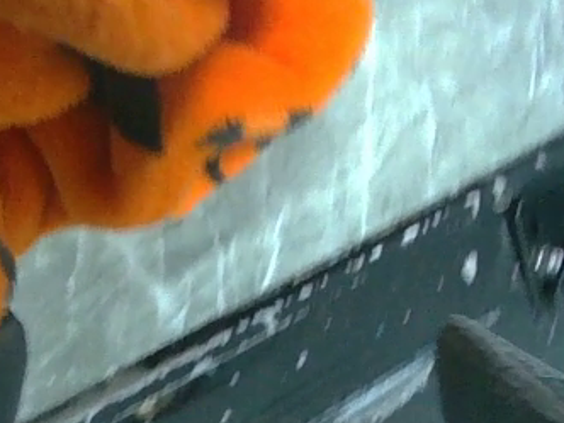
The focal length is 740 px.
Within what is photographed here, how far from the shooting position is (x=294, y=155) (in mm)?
306

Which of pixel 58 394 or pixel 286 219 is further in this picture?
pixel 286 219

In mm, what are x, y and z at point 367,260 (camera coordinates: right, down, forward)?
(38, 22, 331)

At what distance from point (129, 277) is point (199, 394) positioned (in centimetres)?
5.8

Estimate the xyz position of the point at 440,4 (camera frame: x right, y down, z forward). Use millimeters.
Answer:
(71, -93, 336)

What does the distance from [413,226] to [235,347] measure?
0.337 ft

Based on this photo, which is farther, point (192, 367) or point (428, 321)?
point (428, 321)

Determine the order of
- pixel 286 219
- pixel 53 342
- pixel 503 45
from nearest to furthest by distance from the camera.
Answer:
pixel 53 342 < pixel 286 219 < pixel 503 45

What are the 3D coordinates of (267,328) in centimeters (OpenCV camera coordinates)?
(-0.6, 4.9, 30.7)

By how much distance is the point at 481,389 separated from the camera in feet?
0.39

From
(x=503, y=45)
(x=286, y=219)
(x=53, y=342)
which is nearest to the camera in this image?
(x=53, y=342)

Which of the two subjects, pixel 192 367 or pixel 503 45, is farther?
pixel 503 45

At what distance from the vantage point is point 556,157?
38.3 centimetres

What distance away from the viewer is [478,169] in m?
0.36

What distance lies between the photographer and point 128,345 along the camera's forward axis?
0.28m

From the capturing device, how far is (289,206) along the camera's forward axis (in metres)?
0.31

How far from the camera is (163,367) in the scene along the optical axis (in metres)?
0.29

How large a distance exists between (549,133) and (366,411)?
0.558 ft

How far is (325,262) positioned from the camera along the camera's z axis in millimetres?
319

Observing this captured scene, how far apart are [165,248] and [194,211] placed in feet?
0.06

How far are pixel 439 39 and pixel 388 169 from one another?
6.4 cm

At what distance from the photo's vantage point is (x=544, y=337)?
392 mm
